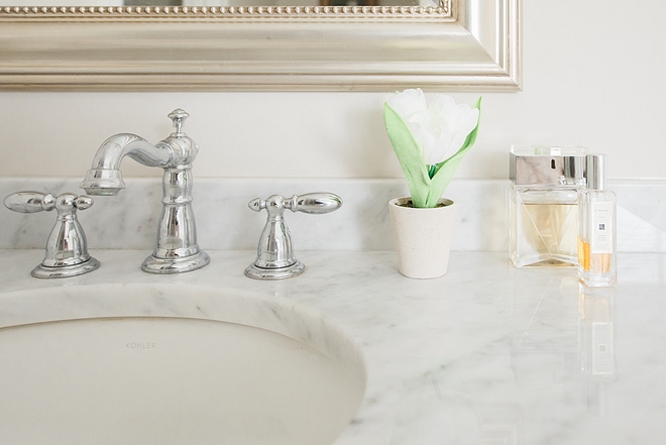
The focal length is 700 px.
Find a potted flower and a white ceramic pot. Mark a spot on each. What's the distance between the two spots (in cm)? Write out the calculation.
Potted flower: at (426, 176), depth ≈ 61.7 cm
White ceramic pot: at (422, 237), depth ≈ 62.5 cm
Gap in the image plane ≈ 5.4 cm
Depth gap = 62.5 - 61.7 = 0.8 cm
Distance = √(gap in the image plane² + depth gap²) = √(5.4² + 0.8²) = 5.5 cm
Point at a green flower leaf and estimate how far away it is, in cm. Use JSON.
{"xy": [450, 165], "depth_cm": 62.6}
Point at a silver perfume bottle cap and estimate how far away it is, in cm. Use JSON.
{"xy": [547, 165], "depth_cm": 64.4}
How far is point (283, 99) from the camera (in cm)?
72.3
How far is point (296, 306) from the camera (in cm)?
57.2
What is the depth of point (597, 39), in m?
0.699
